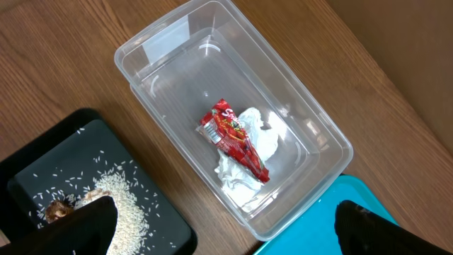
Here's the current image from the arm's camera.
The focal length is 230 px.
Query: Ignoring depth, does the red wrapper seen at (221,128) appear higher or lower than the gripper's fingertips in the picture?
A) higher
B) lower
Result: A
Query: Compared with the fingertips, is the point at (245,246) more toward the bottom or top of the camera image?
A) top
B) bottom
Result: B
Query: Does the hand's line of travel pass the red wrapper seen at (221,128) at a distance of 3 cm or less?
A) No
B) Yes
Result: A
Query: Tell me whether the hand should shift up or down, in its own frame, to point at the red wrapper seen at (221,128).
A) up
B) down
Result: B
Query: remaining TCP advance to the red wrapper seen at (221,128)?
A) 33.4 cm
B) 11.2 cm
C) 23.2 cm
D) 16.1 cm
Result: C
